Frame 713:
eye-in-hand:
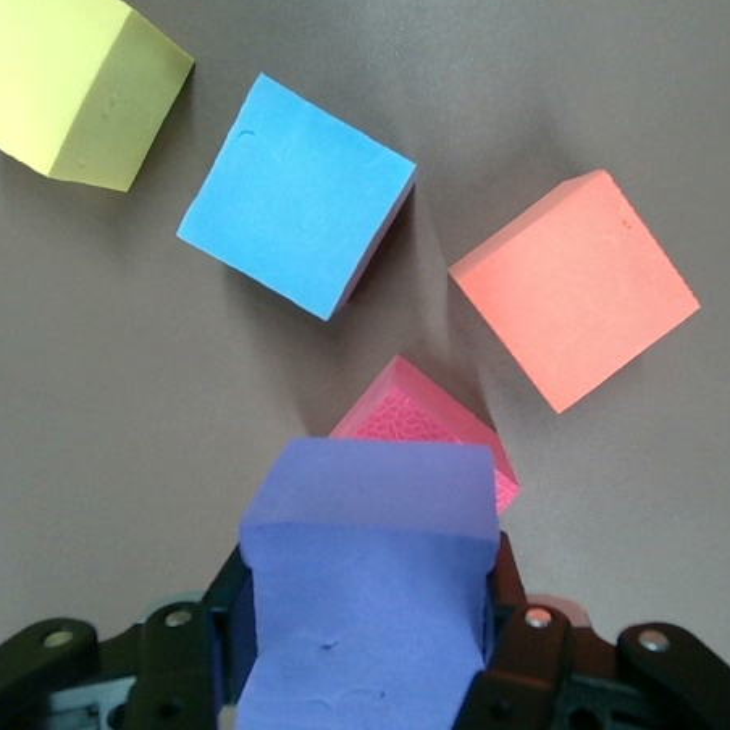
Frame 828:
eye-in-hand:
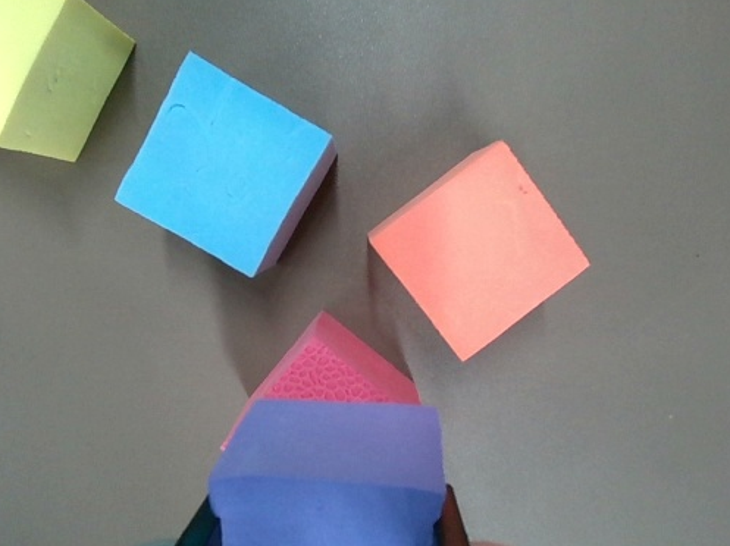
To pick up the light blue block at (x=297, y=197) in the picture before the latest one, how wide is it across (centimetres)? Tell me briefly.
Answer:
Maybe 6.1 centimeters.
